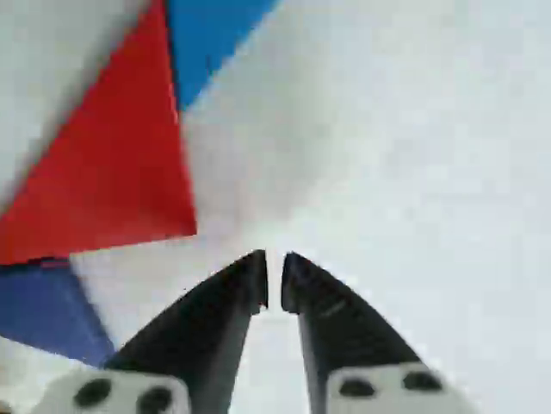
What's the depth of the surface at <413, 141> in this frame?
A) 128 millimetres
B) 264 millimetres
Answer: A
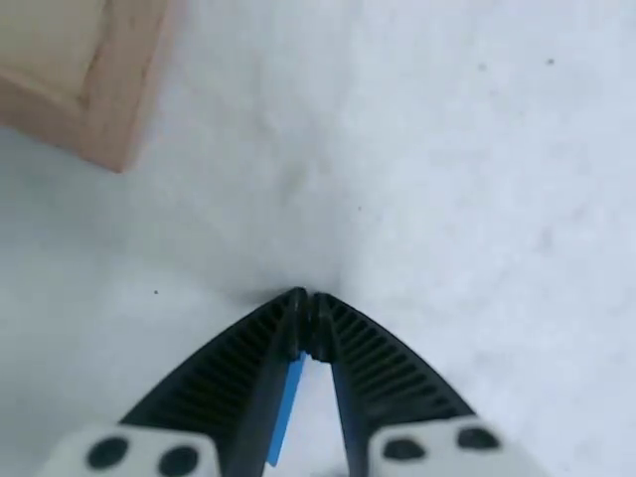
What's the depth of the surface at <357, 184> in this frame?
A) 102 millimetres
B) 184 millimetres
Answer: A
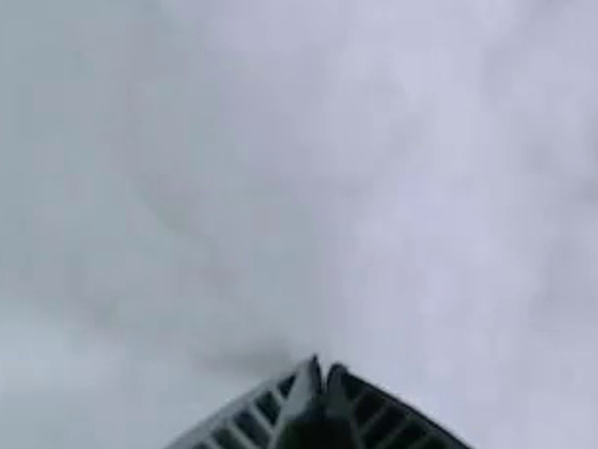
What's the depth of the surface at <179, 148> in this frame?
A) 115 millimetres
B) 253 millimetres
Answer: A
